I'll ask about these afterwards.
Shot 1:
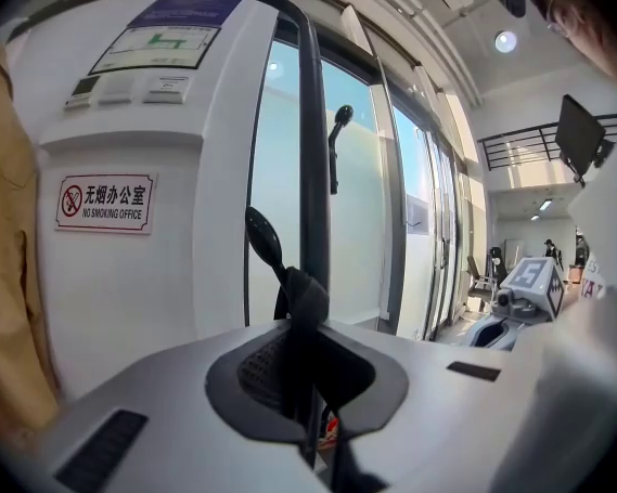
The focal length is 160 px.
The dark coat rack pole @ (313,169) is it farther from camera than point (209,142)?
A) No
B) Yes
A
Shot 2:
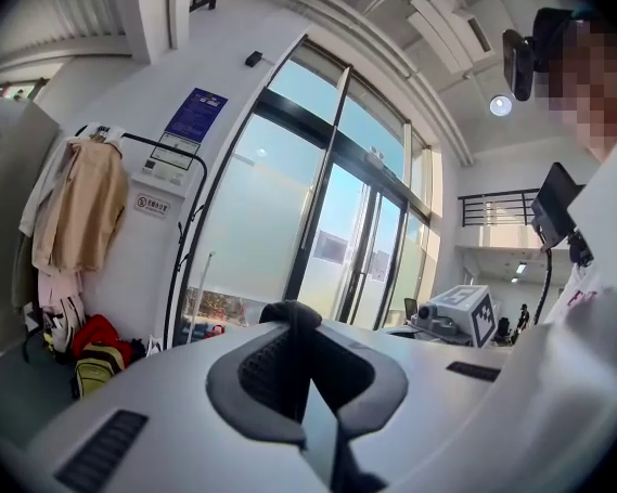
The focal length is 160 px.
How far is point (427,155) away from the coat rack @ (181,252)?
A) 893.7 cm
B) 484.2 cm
B
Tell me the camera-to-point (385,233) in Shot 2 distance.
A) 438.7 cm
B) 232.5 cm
B
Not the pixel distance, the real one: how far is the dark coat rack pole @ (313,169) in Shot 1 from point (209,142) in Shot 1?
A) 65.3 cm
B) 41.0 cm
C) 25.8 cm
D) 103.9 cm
C
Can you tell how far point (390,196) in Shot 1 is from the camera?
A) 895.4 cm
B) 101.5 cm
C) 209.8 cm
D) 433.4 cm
B
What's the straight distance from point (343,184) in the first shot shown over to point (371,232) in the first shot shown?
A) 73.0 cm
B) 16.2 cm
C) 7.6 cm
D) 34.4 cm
D
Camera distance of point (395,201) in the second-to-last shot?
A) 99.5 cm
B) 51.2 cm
A
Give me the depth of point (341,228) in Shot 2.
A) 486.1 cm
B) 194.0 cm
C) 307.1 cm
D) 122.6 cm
B
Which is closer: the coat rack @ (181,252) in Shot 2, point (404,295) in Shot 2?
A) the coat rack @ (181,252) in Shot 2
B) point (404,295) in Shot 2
A
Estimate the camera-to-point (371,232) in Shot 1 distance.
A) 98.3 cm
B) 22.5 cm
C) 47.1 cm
A
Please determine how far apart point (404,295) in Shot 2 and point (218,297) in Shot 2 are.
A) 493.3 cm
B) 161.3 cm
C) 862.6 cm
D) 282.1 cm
D
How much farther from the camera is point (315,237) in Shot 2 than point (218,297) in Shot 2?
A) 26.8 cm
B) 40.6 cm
B
